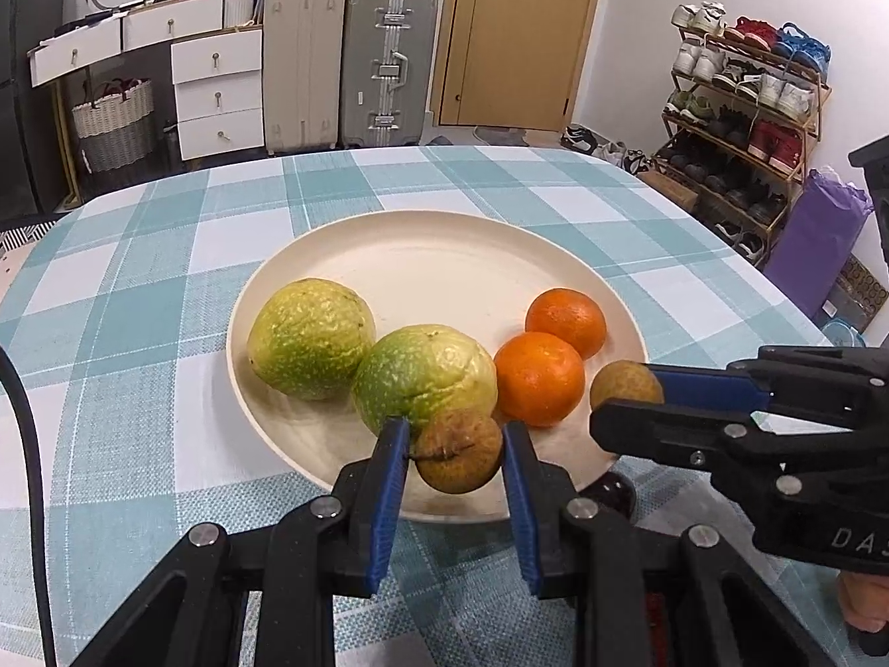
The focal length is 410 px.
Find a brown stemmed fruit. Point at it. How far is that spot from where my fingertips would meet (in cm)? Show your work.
Where the fingertips would meet: at (454, 432), depth ≈ 13.1 cm
Brown stemmed fruit: at (458, 450), depth ≈ 11.8 cm
Ahead = object depth - fingertip depth = 11.8 - 13.1 = -1.3 cm
Right of the fingertips ≈ 0.1 cm
Down from the fingertips ≈ 0.2 cm
Distance = sqrt(ahead^2 + right^2 + down^2) = sqrt((-1.3)^2 + 0.1^2 + 0.2^2) = 1.3 cm
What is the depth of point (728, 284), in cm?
36.7
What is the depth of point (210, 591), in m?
0.049
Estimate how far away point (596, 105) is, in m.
2.578
